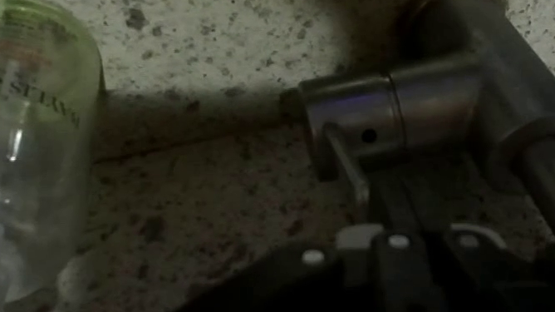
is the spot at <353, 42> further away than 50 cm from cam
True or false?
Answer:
false
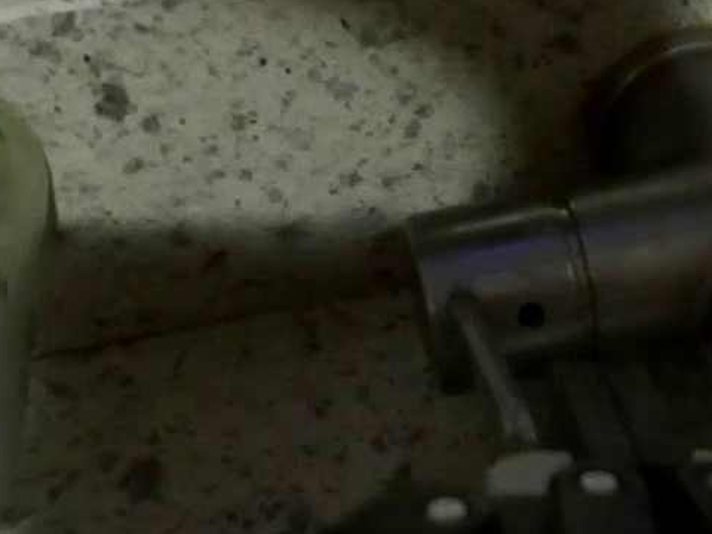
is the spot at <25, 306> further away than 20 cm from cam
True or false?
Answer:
true
